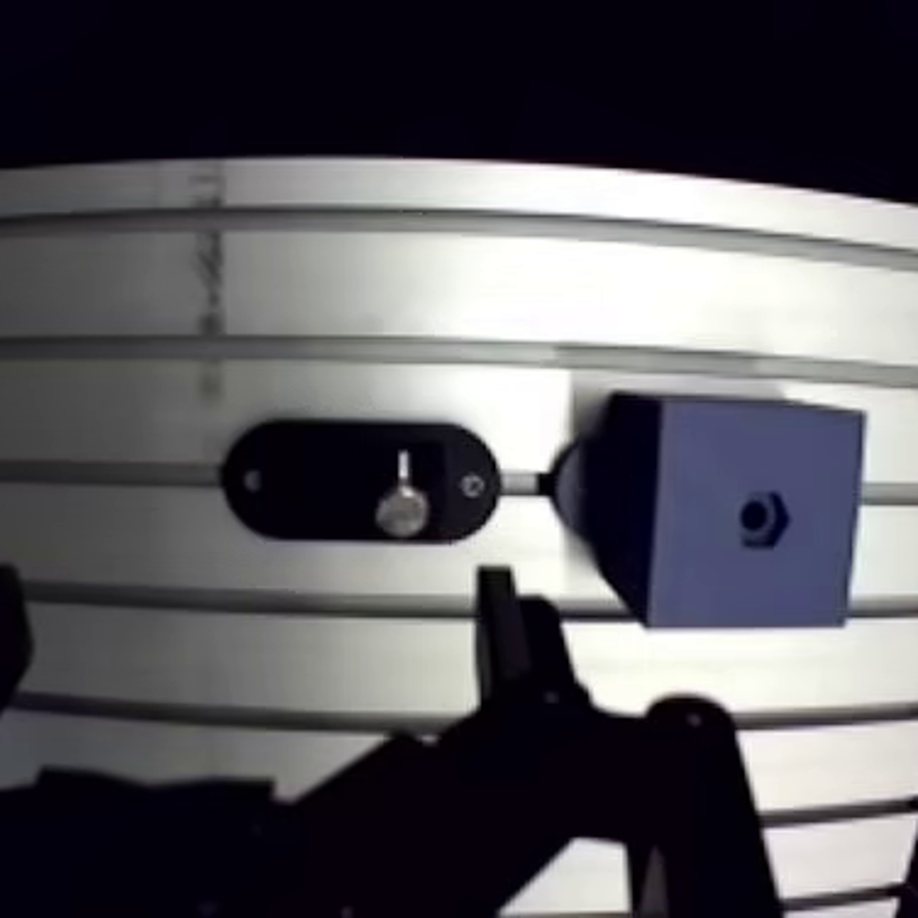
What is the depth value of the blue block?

The depth is 28.9 centimeters.

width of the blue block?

7.3 centimeters wide.

